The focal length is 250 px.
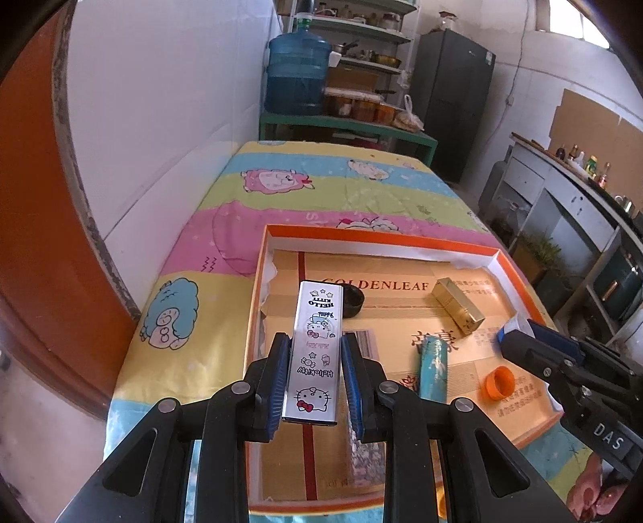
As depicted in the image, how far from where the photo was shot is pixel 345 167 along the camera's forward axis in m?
0.46

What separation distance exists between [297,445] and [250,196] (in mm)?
314

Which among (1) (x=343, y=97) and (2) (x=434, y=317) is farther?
(1) (x=343, y=97)

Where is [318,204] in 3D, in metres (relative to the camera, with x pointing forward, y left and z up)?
(0.340, -0.003, 0.100)

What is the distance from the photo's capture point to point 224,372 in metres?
0.16

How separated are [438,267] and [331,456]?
22.9 cm

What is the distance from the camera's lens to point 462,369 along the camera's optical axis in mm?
173

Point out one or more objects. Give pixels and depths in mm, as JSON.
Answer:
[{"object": "Hello Kitty tin", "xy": [314, 354], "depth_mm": 112}]

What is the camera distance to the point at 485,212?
1369 millimetres

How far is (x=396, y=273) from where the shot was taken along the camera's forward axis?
248mm

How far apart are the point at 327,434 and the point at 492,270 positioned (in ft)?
0.95

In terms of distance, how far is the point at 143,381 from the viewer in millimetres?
139

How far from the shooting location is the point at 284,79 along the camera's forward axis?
790mm

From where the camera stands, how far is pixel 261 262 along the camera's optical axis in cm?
20.1

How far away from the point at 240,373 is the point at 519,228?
1626mm

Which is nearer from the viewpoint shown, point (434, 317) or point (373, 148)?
point (434, 317)

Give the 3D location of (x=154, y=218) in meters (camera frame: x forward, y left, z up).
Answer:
(0.205, 0.162, 0.057)
